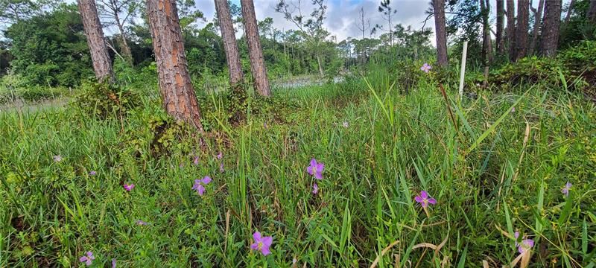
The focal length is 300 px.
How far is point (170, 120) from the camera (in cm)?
646.1
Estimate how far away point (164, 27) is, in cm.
640.3
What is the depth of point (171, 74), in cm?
655.1
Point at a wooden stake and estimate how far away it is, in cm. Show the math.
Position in the image: (463, 68)
Edges: (460, 99), (465, 41)
Span in the image = √((465 - 460)² + (99 - 41)²) = 58 px
Physical span ≈ 90.0 cm
Distance from the camera = focal length · physical span / span in the image = 300 · 90.0 / 58 = 465.5 cm
